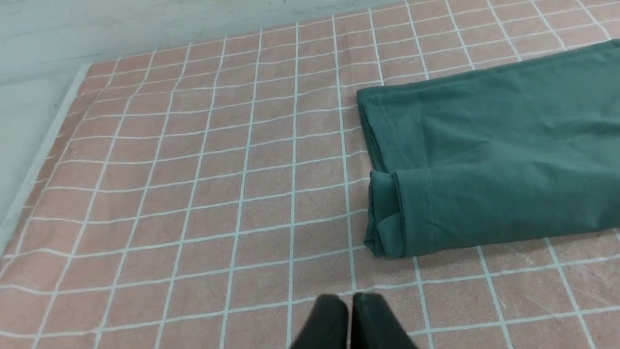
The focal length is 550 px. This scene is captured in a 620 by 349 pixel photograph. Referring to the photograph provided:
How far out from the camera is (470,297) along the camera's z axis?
0.371 meters

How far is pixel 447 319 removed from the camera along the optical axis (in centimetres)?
36.2

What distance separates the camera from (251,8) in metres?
0.739

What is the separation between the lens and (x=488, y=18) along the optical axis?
2.124ft

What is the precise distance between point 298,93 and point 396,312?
0.305 meters

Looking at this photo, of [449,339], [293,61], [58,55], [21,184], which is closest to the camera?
[449,339]

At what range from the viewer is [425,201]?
388 mm

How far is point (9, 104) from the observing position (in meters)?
0.747

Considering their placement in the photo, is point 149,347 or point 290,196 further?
point 290,196

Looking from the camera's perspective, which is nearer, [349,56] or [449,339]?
[449,339]

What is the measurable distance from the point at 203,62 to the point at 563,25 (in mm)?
424

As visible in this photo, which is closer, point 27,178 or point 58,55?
point 27,178

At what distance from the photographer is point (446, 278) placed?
387mm

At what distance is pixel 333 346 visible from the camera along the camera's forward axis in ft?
0.296

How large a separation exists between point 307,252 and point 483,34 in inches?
13.76

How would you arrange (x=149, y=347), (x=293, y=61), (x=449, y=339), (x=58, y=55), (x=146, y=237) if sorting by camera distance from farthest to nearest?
(x=58, y=55) > (x=293, y=61) > (x=146, y=237) > (x=149, y=347) > (x=449, y=339)

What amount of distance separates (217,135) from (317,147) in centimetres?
11.4

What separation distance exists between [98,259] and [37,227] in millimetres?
72

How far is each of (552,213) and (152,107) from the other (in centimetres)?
45.2

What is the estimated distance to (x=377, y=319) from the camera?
0.333ft

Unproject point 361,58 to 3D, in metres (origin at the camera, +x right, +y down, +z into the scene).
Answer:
(0.059, -0.132, 0.637)

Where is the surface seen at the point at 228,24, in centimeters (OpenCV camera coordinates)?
(-10.7, -19.9, 75.3)

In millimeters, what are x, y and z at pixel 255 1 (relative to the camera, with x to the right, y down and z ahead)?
(-70, -223, 733)
